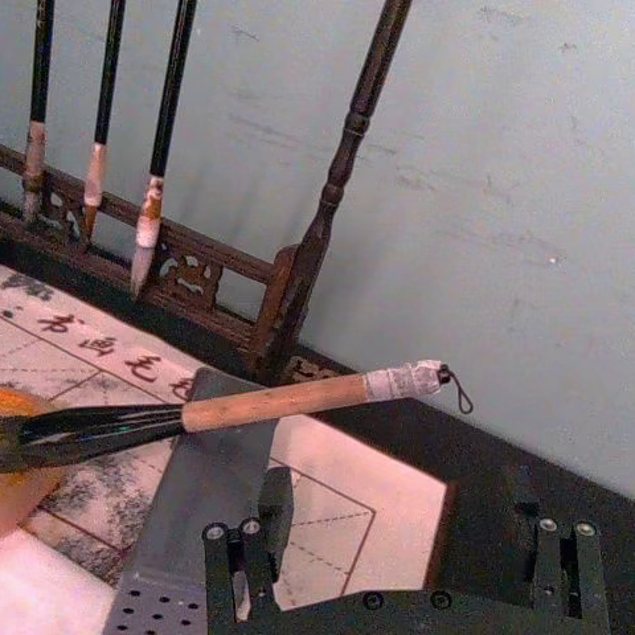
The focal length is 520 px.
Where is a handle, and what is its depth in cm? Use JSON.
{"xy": [412, 380], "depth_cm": 21.8}
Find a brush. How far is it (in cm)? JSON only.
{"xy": [151, 211], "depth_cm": 30.7}
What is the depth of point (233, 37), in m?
0.392
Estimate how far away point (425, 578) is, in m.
0.287
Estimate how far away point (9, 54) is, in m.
0.450
